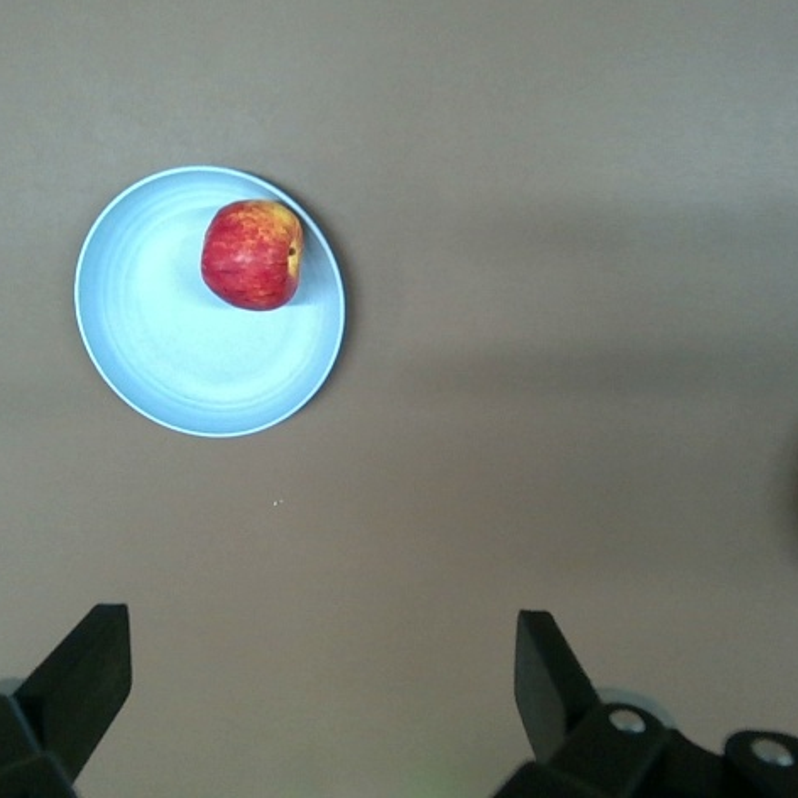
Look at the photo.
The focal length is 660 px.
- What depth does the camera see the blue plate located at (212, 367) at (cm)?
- 51.3cm.
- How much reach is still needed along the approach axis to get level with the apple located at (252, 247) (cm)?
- 26.6cm.
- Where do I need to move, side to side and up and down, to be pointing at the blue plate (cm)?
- Left: 11.0cm, up: 5.6cm.
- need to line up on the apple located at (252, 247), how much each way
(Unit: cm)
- Left: 6.2cm, up: 13.6cm.
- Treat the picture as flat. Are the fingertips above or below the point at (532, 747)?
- Above.
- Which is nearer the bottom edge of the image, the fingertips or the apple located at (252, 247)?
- The fingertips.
